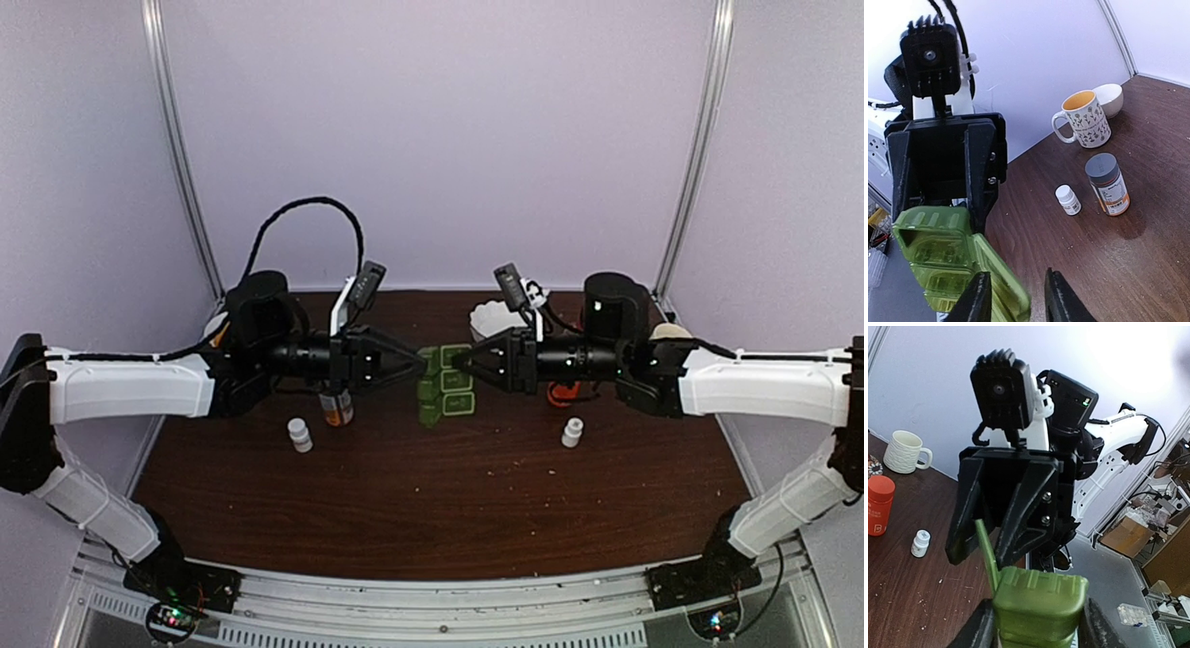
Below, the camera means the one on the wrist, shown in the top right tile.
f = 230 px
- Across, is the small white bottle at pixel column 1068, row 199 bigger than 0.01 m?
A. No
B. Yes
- B
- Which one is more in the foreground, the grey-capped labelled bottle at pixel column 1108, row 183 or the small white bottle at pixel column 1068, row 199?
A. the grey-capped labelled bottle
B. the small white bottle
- A
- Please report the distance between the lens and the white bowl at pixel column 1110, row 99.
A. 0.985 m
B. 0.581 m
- B
